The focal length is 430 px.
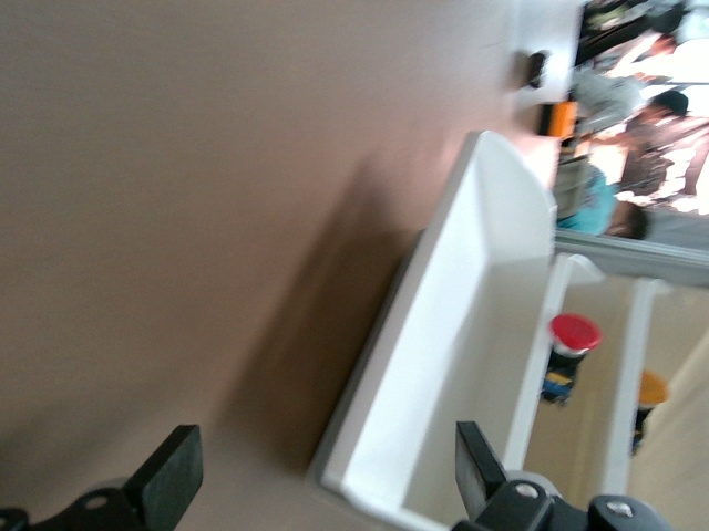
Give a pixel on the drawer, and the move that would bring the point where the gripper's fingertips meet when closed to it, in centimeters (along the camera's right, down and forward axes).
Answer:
(465, 366), offset (10.9, 2.6, 22.9)

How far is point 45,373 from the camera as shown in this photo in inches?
6.52

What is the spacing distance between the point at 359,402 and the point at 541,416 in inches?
7.19

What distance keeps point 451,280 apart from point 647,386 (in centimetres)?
19.4

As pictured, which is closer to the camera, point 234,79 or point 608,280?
point 234,79

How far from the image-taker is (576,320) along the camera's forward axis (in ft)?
1.144

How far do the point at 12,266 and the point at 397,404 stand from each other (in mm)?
257

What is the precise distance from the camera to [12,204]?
0.145 metres

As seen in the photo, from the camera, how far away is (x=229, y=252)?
237mm

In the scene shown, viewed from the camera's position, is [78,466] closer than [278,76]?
Yes

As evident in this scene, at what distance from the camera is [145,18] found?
0.171 meters

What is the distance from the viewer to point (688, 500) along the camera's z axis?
0.331 meters

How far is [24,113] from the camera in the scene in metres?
0.143

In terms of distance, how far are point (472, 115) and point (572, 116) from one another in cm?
58.2

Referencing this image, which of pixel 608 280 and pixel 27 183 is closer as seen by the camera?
pixel 27 183

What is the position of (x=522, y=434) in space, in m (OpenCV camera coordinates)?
(0.123, 0.123, 0.320)

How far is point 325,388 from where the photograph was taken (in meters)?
0.366

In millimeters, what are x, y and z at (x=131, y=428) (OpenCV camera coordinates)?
(-109, 76, 205)
